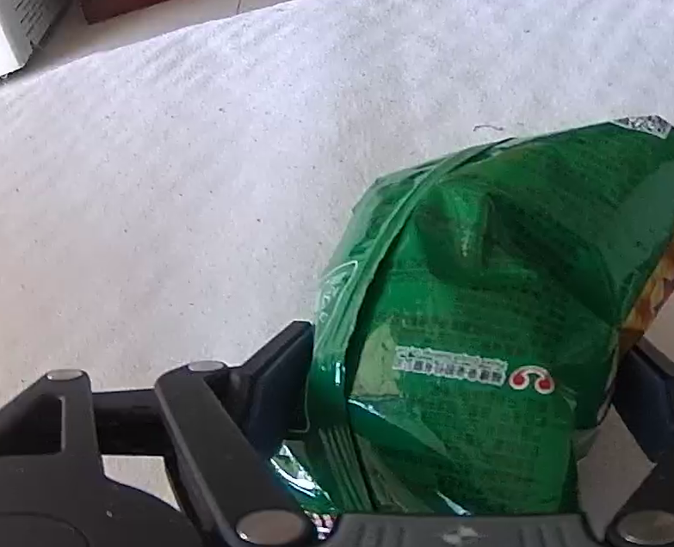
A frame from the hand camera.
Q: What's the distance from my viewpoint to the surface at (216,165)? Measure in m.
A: 0.283 meters from the camera.
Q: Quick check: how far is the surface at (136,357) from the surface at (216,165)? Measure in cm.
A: I'd say 10.2 centimeters.
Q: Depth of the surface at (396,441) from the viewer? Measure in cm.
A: Its depth is about 10.2 centimeters.
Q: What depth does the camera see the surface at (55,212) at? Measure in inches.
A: Close to 11.5 inches.
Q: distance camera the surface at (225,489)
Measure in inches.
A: 2.9 inches, roughly.
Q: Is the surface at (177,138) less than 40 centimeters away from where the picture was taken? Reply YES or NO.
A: YES
